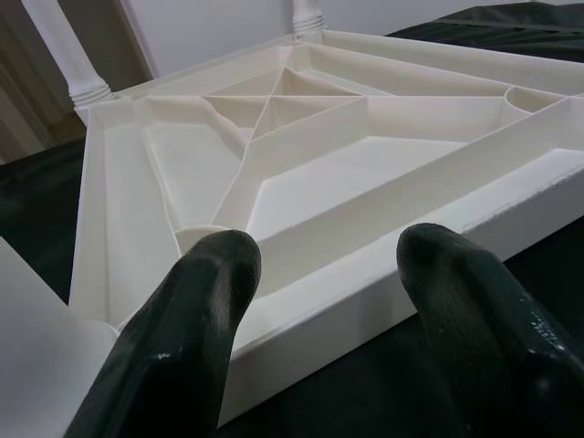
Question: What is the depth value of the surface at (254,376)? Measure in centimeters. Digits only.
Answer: 11.7

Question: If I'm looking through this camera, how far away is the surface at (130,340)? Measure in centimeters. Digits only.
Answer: 6.1

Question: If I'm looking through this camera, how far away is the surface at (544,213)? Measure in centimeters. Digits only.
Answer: 14.6

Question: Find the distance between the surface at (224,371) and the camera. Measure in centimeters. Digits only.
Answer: 7.9

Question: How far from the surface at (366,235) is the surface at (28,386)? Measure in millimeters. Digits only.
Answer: 121

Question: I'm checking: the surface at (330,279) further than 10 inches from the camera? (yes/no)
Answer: No.

